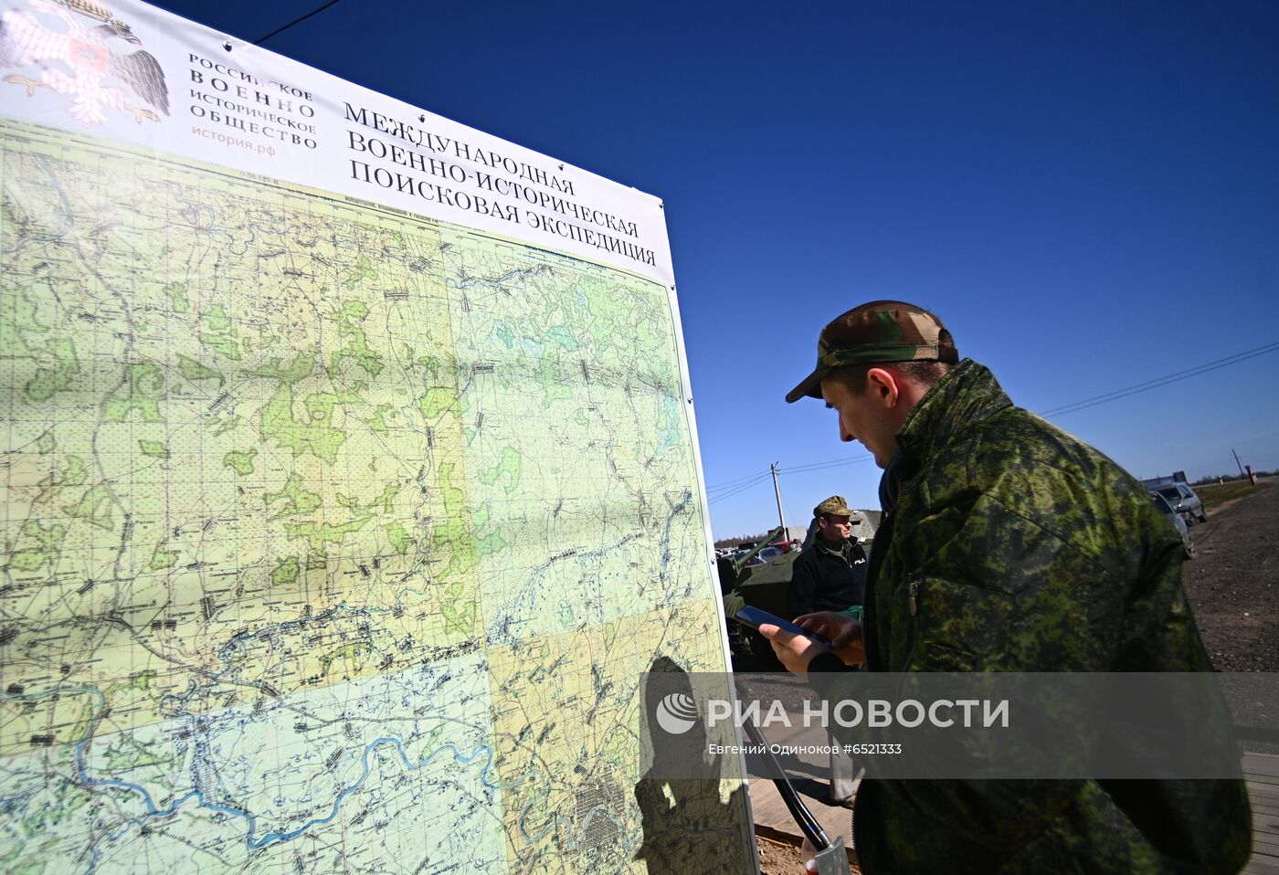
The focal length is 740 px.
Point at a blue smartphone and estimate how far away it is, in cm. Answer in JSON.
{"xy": [774, 619], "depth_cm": 112.5}
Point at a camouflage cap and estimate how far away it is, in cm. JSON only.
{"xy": [878, 342], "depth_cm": 100.2}
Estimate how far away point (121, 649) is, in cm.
79.8
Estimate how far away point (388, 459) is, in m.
1.005
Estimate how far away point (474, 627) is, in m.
1.038
